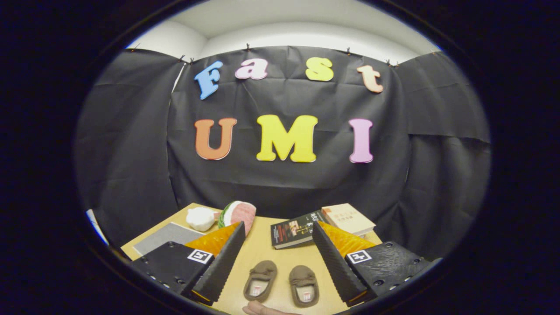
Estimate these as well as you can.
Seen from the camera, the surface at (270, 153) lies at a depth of 0.83 metres.
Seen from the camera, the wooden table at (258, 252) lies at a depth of 0.45 metres.
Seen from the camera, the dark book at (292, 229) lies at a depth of 0.53 metres.
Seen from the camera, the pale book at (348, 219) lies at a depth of 0.48 metres.
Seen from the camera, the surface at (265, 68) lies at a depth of 0.79 metres.
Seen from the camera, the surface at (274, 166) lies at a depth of 0.83 metres.
